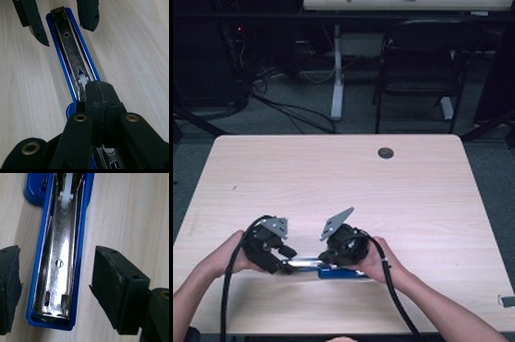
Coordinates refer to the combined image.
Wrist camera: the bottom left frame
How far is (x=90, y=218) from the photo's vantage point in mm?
161

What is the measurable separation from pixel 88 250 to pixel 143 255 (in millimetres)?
47

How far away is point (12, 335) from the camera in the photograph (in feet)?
0.39

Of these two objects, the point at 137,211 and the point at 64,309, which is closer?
the point at 64,309

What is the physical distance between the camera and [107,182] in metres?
0.18

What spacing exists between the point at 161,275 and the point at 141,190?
0.07 m

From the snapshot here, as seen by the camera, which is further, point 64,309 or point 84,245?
point 84,245

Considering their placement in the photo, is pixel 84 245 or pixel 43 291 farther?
pixel 84 245

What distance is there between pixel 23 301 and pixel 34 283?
0.04m

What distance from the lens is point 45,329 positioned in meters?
0.13

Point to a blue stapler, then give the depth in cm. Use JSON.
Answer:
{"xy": [60, 244], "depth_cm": 10.3}

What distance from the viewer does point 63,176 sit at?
12.2 cm

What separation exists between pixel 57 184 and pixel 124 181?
0.08 metres

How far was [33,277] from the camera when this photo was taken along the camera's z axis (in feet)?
0.29

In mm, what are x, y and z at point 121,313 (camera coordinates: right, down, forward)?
(12, 19, 73)

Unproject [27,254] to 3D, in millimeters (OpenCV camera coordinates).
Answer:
(-40, -2, 135)

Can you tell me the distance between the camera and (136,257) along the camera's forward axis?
0.551ft

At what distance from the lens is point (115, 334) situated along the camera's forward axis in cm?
14.6
